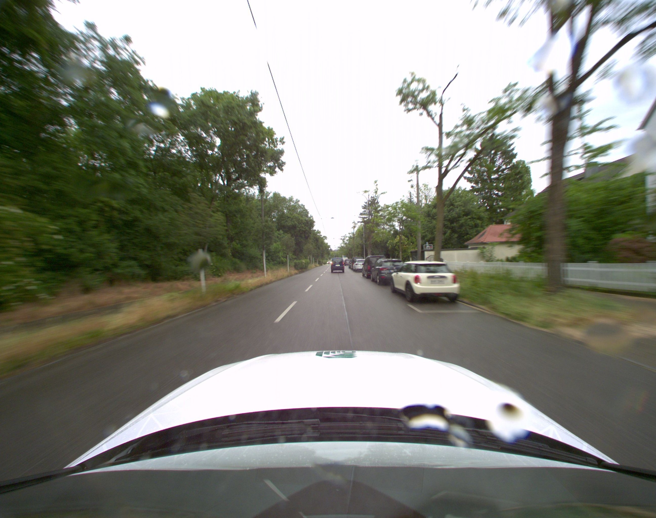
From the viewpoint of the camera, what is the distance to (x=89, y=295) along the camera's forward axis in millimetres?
11217

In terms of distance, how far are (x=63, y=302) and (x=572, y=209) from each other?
21.0 meters

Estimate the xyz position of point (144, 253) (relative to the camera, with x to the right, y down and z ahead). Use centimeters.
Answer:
(-1135, -24, 1479)

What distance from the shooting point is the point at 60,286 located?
10.6 meters

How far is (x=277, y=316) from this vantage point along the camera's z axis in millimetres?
6602

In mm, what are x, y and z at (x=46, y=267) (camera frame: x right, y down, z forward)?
(-12152, 406, 10423)

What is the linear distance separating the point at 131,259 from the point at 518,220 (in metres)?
22.8

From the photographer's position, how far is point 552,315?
533 centimetres

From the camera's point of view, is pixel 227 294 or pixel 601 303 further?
pixel 227 294

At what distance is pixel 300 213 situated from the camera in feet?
237

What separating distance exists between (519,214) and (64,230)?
20408 mm

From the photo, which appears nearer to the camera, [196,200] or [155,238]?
[196,200]

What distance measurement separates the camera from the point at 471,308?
737 centimetres

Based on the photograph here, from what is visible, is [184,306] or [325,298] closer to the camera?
[184,306]

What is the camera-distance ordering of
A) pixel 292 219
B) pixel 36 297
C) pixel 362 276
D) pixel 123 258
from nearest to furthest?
pixel 36 297 < pixel 123 258 < pixel 362 276 < pixel 292 219

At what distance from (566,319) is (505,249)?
21686mm

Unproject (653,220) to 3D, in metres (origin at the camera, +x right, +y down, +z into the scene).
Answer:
(8.94, -1.02, 6.84)

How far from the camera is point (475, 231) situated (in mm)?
33817

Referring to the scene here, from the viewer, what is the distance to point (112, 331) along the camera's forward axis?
559 cm

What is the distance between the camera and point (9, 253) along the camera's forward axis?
312 inches

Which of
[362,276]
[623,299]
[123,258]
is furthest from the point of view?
[362,276]

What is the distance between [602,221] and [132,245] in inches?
923

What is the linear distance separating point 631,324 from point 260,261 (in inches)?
1562
